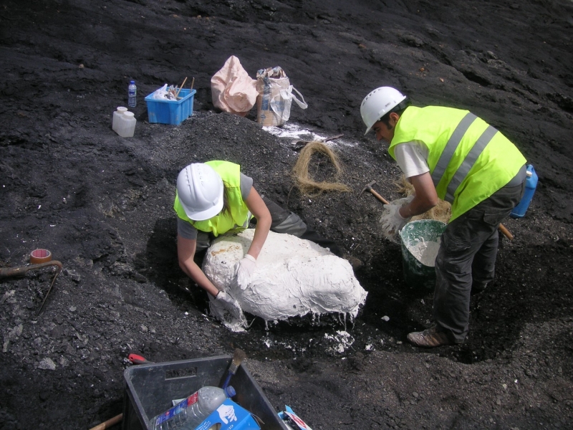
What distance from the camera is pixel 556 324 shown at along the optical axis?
10.5 ft

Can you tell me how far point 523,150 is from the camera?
18.4ft

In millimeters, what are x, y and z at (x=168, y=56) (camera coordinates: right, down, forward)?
(-1582, -2121, 6363)

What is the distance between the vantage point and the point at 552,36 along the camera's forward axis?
34.6ft

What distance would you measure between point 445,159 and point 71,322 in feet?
7.19

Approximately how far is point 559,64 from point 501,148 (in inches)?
317

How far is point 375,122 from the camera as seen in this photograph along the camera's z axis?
277 centimetres

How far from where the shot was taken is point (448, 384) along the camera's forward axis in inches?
106

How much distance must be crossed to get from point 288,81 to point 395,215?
252cm

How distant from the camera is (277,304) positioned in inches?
115

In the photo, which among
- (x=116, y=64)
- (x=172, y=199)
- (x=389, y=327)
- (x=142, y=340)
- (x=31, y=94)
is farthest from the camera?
(x=116, y=64)

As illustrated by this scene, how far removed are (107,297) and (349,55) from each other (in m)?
5.96

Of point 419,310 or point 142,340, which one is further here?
point 419,310

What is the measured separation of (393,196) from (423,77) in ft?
11.8

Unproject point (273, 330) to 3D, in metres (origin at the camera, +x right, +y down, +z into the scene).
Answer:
(-0.08, 0.74, 3.05)

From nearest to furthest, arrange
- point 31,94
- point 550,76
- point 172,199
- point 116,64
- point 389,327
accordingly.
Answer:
1. point 389,327
2. point 172,199
3. point 31,94
4. point 116,64
5. point 550,76

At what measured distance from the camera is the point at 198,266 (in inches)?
128

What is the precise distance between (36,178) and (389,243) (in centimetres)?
282

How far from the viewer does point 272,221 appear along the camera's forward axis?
3.37m

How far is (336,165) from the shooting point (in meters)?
4.51

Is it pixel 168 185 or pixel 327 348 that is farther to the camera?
pixel 168 185

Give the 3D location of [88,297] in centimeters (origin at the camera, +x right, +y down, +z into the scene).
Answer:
(-113, 47, 269)

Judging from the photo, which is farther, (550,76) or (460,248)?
(550,76)
